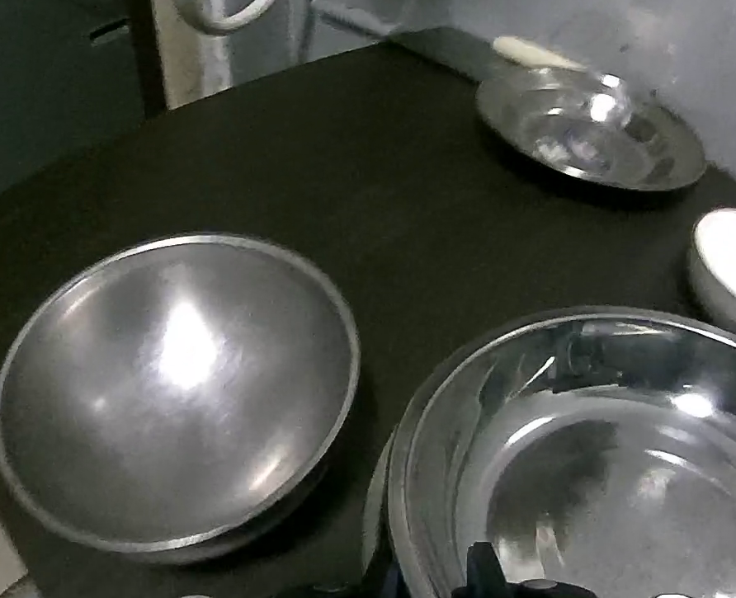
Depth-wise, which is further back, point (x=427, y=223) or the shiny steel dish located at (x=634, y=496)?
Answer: point (x=427, y=223)
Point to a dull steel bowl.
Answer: (x=176, y=393)
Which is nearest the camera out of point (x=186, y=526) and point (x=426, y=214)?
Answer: point (x=186, y=526)
